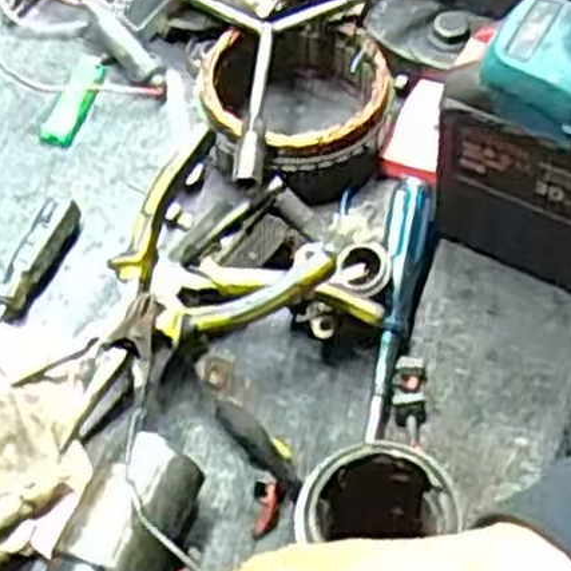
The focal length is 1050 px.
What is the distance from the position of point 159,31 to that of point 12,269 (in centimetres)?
21.9

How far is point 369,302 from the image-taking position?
608mm

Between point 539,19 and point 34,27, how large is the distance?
37.5 cm

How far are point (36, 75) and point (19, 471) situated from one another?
0.987 feet

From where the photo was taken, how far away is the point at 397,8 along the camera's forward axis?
0.729 m

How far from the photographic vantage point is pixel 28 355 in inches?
24.45

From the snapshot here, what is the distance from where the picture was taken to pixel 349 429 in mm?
621

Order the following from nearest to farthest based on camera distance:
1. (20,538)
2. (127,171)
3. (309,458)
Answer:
(20,538) → (309,458) → (127,171)

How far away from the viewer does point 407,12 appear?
0.733 meters

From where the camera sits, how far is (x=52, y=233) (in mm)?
642

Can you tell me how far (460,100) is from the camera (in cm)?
58.1

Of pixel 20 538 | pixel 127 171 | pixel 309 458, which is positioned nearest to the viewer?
pixel 20 538

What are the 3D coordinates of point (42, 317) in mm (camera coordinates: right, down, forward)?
(-149, 19, 644)

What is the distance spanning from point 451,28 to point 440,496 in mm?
341

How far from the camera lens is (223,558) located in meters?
0.579

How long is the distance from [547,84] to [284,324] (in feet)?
0.710

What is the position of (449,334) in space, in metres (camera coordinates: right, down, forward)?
(0.100, 0.029, 0.648)

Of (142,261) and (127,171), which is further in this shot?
(127,171)

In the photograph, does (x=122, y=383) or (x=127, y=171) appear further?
(x=127, y=171)

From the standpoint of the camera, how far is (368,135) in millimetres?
671

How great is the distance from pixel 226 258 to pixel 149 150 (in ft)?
0.387

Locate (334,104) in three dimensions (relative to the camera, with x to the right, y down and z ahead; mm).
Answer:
(35, -129, 740)
